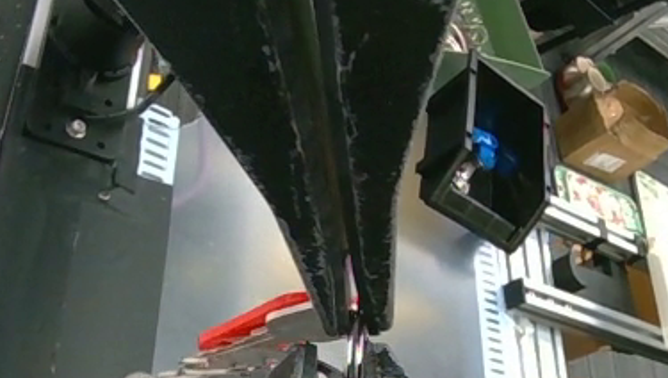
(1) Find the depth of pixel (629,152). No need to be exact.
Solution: Close to 264 centimetres.
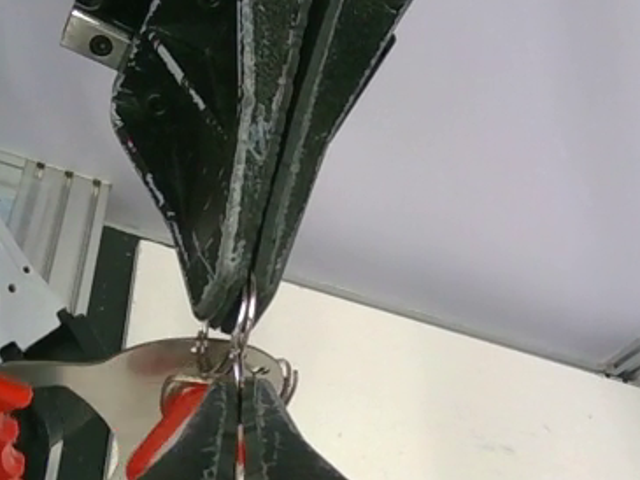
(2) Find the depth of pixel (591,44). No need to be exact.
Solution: Close to 71 centimetres.
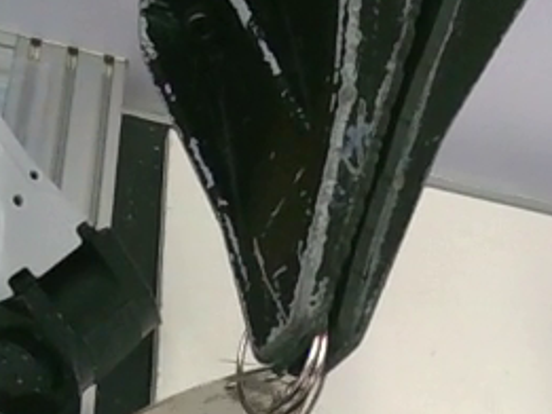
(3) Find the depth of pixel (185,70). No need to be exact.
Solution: Close to 18 centimetres.
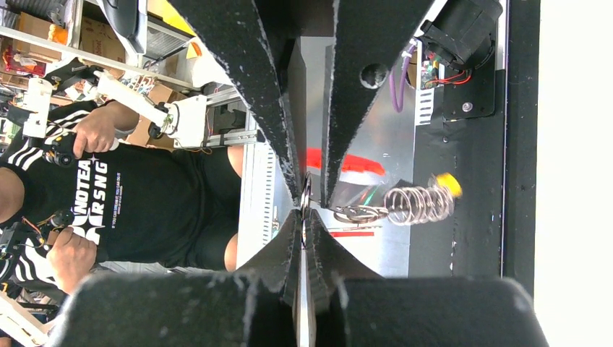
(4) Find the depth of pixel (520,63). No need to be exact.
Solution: Close to 42 centimetres.
